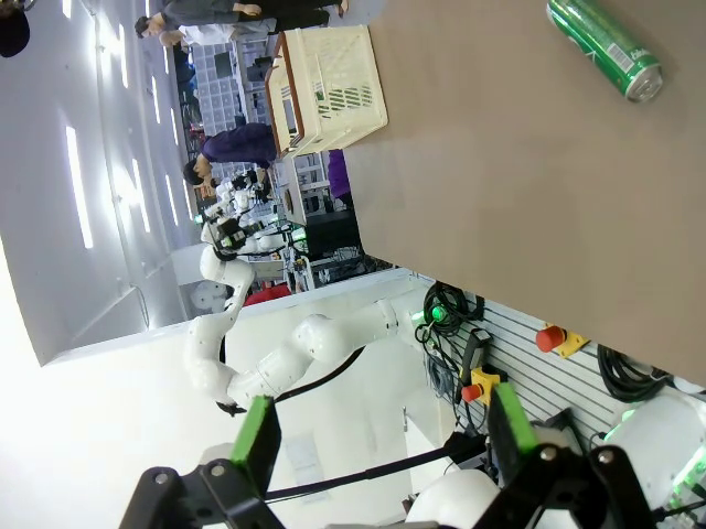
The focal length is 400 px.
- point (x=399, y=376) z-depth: 2.274m
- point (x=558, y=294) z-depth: 0.492m
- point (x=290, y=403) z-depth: 2.114m
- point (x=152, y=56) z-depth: 5.605m
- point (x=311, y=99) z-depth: 0.791m
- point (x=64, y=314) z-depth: 2.167m
